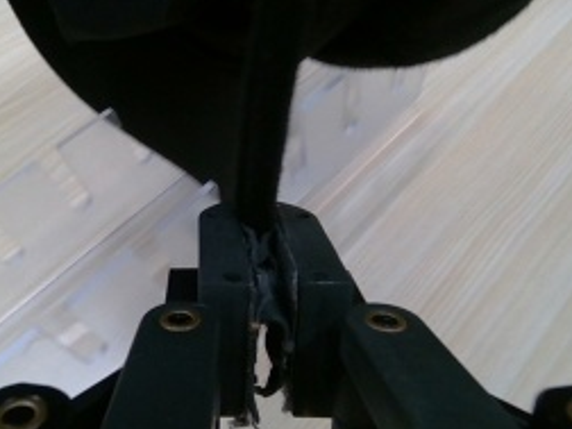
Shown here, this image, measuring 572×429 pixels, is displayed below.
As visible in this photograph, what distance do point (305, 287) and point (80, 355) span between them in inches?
4.80

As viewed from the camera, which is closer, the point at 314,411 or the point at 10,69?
the point at 314,411

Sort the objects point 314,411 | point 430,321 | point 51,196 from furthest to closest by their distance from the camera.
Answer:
point 430,321 > point 51,196 > point 314,411

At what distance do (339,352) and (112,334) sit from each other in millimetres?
121

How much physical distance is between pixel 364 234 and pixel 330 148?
0.04 m

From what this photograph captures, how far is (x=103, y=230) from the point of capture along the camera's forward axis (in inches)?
9.41

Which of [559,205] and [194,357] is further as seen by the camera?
[559,205]

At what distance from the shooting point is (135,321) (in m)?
0.19

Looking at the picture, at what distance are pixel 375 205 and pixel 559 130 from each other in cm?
11.2

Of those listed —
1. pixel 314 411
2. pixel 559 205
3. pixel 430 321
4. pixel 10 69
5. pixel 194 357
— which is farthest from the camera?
pixel 10 69

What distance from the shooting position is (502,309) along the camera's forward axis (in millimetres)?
227

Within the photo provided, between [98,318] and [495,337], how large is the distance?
162 millimetres

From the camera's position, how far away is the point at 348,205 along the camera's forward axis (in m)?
0.26

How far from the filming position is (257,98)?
0.290 feet

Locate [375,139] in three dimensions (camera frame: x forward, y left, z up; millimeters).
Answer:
(282, -48, 41)

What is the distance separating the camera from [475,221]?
0.25m

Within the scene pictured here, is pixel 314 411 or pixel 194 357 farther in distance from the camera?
pixel 314 411

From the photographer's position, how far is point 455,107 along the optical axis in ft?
0.98

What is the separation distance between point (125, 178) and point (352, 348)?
18.4 centimetres

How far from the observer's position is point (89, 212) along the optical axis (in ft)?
0.74

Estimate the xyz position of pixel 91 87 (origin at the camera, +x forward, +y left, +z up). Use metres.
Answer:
(0.184, 0.076, 0.050)

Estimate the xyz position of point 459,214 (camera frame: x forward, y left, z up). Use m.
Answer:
(0.256, -0.084, 0.000)

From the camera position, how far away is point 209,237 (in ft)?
0.33
